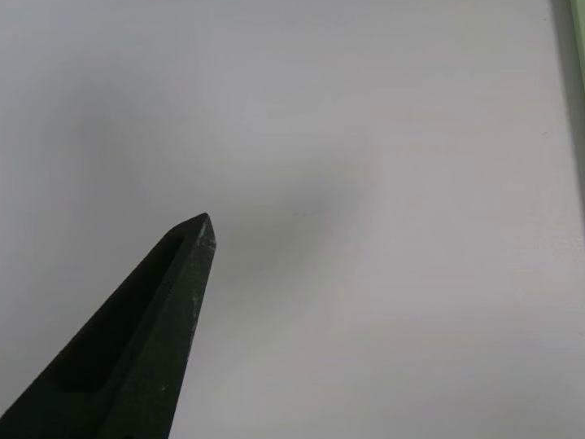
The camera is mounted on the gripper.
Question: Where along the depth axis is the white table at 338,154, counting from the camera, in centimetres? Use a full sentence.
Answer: The depth of the white table at 338,154 is 28.4 centimetres.

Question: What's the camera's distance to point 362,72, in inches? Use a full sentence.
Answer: In camera coordinates, point 362,72 has a depth of 11.2 inches.

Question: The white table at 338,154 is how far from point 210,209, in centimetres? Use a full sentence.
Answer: The distance separating point 210,209 and the white table at 338,154 is roughly 7.6 centimetres.

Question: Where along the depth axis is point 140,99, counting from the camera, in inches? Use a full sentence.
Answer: The range from the camera to point 140,99 is 12.3 inches.

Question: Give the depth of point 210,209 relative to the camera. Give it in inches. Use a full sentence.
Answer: Along the camera's viewing axis, point 210,209 is 11.7 inches out.

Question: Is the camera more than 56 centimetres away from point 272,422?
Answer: No

